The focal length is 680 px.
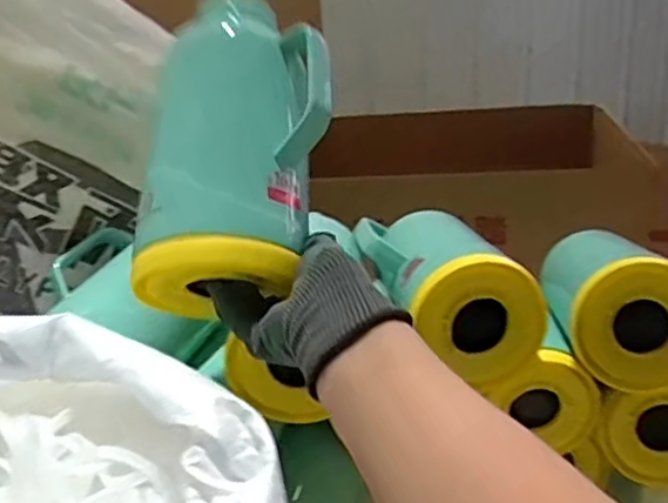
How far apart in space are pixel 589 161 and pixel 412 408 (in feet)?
5.114

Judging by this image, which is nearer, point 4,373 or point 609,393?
point 4,373

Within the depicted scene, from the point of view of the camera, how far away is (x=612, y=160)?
1666 millimetres

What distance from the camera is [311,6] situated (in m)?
2.230

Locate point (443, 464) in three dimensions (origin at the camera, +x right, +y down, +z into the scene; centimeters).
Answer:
(5.4, 10.5, 33.4)

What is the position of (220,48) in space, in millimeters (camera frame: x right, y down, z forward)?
(-99, -176, 594)

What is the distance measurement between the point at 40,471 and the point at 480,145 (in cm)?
124.8

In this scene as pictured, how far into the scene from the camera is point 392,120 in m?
1.433

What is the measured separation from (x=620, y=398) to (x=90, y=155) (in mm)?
653

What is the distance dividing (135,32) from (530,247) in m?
1.005

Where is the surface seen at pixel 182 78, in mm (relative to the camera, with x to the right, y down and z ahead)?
(-125, -144, 568)

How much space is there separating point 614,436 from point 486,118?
2.801 ft

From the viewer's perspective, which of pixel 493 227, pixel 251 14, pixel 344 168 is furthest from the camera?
pixel 344 168

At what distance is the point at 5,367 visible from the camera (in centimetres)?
51.0

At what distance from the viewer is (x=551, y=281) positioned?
849mm

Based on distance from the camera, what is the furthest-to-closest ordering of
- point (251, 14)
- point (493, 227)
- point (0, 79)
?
point (493, 227) → point (0, 79) → point (251, 14)

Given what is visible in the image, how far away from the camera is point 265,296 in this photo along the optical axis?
1.721 ft

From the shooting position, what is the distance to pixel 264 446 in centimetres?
41.0

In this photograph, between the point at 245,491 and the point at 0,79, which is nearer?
the point at 245,491

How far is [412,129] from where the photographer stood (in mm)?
1444

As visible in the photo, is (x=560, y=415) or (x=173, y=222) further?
(x=560, y=415)

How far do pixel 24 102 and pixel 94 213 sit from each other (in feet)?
0.446

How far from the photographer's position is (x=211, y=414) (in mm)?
423
